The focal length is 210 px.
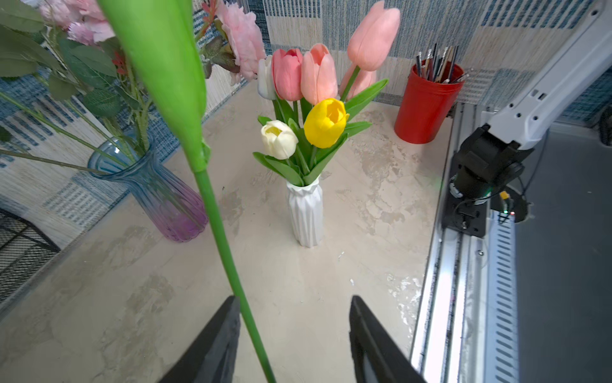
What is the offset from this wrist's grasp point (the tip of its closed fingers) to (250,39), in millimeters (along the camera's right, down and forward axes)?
(-48, -192, 127)

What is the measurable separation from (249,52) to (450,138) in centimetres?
56.7

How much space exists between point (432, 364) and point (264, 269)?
29.9 cm

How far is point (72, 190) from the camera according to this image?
49.8cm

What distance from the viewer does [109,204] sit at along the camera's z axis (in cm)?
57.3

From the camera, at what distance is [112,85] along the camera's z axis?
0.863 ft

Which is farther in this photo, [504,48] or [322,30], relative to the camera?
[322,30]

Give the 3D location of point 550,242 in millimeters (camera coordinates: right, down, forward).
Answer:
(464, 96, 391)

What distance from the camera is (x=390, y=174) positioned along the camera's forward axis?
1.711ft

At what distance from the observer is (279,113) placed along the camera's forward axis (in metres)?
0.265

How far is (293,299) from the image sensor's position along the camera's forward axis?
38.7 cm

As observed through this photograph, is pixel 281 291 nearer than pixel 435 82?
Yes

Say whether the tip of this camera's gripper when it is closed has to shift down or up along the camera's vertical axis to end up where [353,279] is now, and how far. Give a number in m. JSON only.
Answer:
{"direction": "down", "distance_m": 0.111}

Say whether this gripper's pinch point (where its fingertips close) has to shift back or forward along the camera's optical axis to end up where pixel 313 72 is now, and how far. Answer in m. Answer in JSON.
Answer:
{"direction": "forward", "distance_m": 0.084}

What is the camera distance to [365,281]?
0.390 meters

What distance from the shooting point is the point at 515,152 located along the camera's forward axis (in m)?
0.322

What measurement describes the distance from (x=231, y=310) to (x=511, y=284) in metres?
0.492

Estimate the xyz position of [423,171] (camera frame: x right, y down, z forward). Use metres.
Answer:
(0.305, -0.033, 0.514)

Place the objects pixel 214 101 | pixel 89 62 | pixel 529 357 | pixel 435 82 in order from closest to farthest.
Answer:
pixel 89 62 < pixel 529 357 < pixel 435 82 < pixel 214 101

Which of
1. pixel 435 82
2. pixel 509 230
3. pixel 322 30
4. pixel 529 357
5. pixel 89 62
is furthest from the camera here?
pixel 322 30

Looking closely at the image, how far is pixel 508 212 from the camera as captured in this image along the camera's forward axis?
0.431 m

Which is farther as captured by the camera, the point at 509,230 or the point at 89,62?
the point at 509,230

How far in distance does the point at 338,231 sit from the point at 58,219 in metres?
0.635

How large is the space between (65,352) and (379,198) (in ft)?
2.156

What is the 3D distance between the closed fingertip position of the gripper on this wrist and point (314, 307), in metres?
0.318

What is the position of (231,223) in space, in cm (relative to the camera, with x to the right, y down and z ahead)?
(-14.7, 8.2, 49.2)

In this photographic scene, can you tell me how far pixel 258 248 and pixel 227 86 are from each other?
0.624 metres
